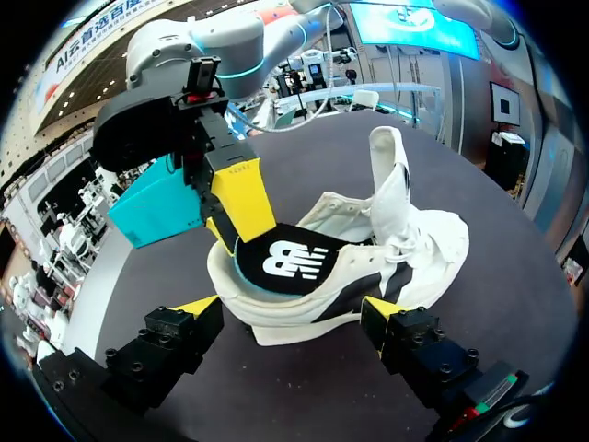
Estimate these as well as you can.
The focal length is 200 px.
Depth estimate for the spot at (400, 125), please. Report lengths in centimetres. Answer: About 56.5 cm.
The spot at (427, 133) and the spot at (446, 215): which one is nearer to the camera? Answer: The spot at (446, 215).
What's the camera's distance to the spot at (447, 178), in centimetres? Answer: About 30.5 cm.
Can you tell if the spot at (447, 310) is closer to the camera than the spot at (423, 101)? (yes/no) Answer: Yes.
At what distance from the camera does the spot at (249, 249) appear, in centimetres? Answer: About 13.9 cm.
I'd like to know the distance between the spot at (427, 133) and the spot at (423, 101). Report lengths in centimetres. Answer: About 49.4 cm.
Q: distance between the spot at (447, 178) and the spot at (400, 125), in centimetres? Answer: About 37.8 cm.
